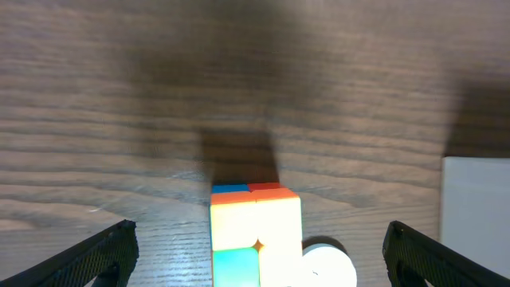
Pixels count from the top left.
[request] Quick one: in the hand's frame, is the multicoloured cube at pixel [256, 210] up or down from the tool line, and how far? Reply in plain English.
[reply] The TCP, moving up or down in the tool frame to center on the multicoloured cube at pixel [256, 210], needs to go 2.0 centimeters down.
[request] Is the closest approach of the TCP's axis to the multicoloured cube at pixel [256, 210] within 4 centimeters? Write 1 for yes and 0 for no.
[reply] 1
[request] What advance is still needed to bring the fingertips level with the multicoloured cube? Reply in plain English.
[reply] The forward offset of the multicoloured cube from the gripper's fingertips along the approach axis is 3.8 centimeters.
